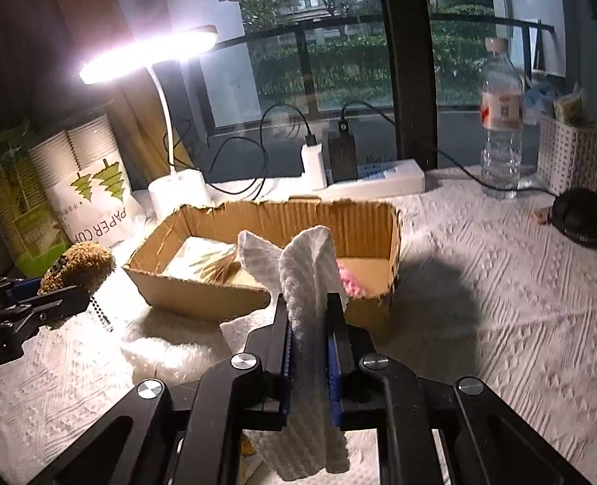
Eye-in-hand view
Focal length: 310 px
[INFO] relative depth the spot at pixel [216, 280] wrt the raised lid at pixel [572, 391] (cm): no raised lid visible
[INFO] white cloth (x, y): [306, 294]
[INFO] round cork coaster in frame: no
